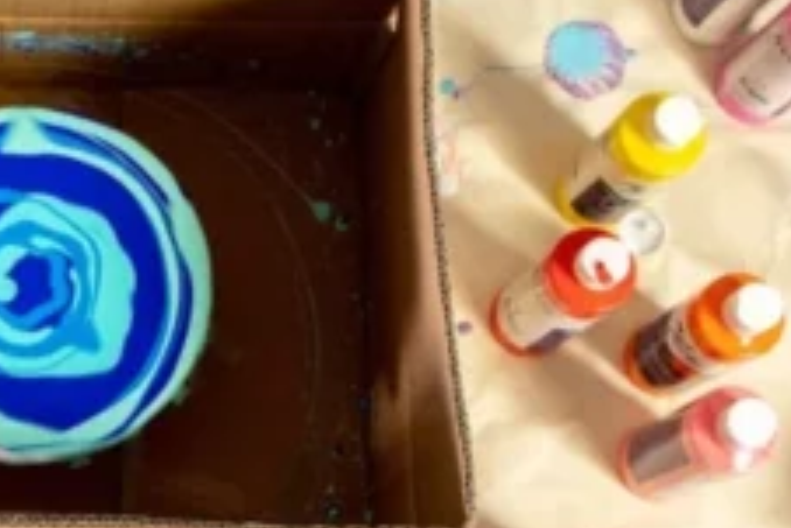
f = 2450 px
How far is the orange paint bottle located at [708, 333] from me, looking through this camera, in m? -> ~1.354m
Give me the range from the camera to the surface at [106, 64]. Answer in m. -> ~1.431m
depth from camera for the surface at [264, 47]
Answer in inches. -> ~55.2in
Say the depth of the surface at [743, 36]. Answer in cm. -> ~146.3cm
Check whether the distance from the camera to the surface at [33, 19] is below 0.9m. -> nope
